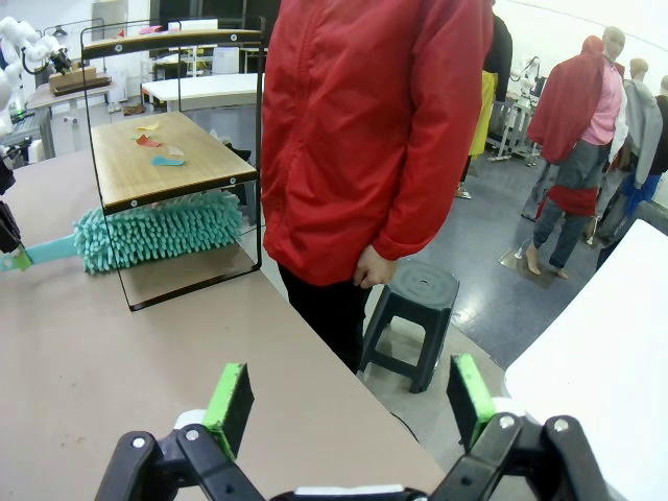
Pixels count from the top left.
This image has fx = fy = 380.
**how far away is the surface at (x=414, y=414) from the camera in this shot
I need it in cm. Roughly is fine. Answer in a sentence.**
The depth is 129 cm.

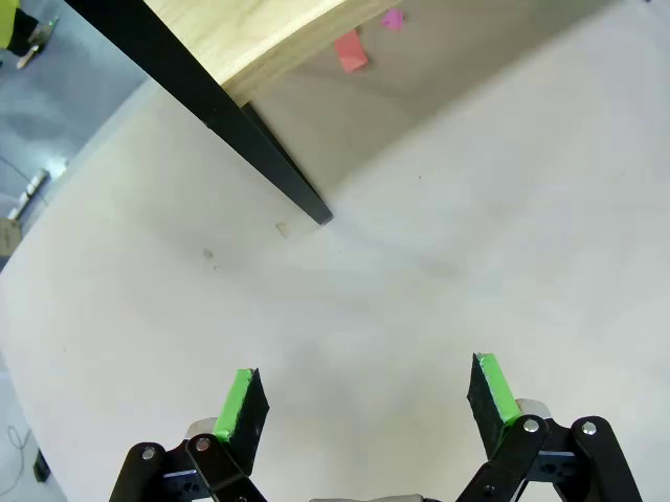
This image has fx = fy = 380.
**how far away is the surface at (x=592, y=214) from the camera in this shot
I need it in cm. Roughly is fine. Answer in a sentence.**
The depth is 22 cm.

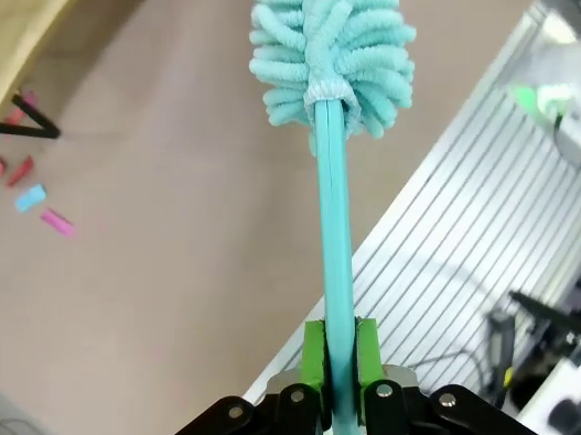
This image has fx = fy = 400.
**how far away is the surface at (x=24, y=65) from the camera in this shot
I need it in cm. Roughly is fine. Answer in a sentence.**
The depth is 28 cm.

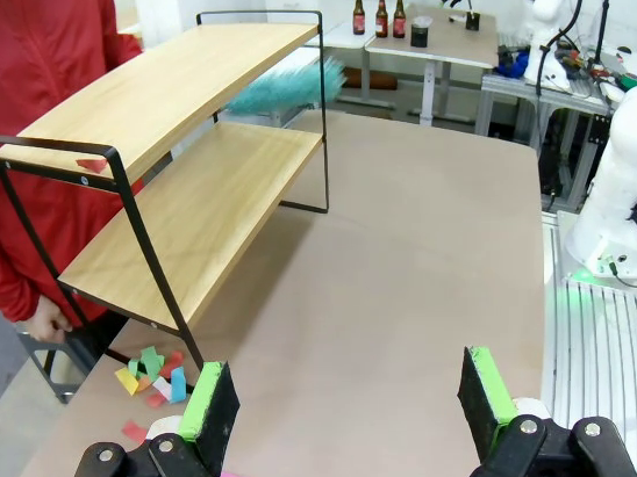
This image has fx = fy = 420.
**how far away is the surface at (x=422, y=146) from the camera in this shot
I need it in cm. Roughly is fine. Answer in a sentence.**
The depth is 93 cm.

